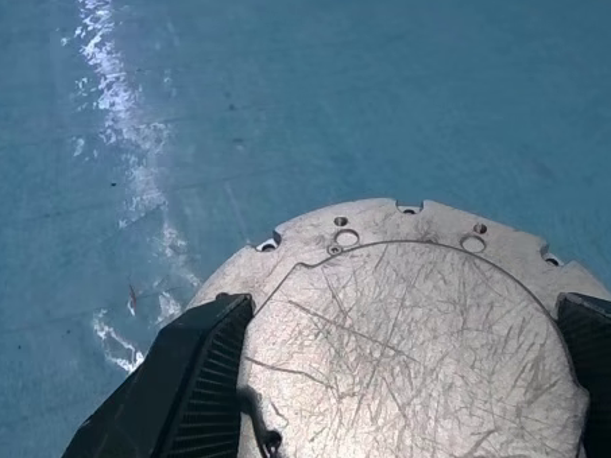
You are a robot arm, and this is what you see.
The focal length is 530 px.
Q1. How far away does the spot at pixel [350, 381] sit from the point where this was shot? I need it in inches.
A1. 3.4 inches

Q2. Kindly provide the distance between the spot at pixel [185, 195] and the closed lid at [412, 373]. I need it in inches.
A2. 4.0 inches

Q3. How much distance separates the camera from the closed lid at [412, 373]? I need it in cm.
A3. 8.6 centimeters

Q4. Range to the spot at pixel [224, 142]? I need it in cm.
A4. 18.0 centimeters

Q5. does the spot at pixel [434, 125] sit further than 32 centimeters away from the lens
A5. Nope

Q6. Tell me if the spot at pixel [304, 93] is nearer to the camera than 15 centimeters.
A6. Nope

